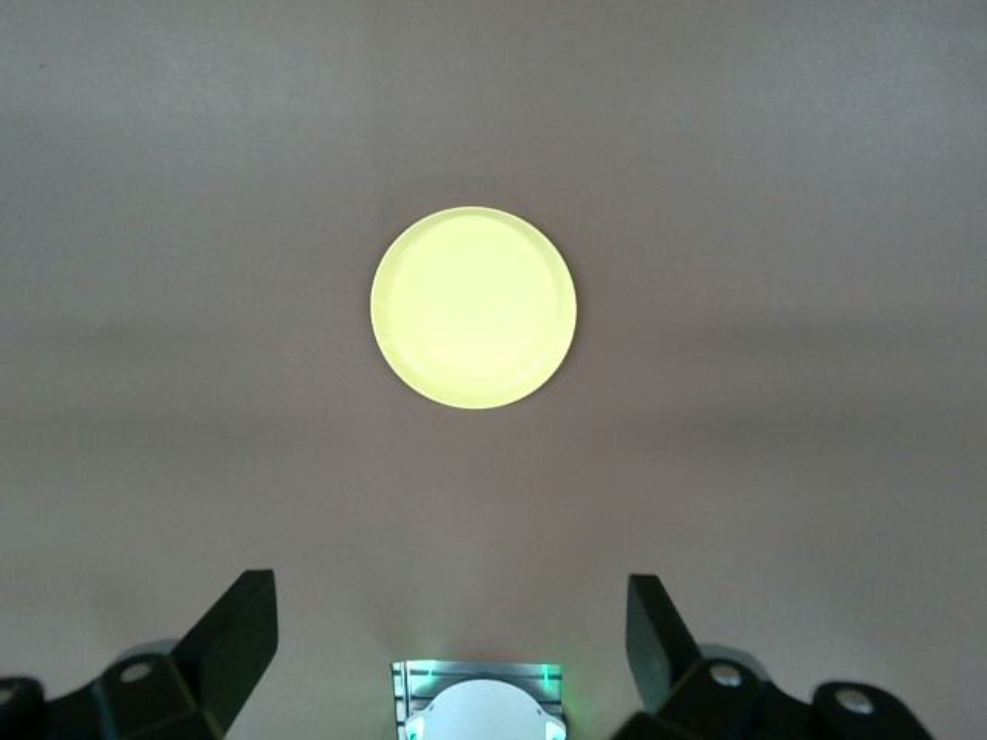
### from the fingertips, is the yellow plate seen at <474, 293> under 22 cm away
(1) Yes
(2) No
(2)

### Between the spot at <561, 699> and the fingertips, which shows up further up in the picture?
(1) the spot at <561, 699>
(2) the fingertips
(2)

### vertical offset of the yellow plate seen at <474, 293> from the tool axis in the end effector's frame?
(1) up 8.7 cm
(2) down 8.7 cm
(1)

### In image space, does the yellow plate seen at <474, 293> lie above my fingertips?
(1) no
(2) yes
(2)

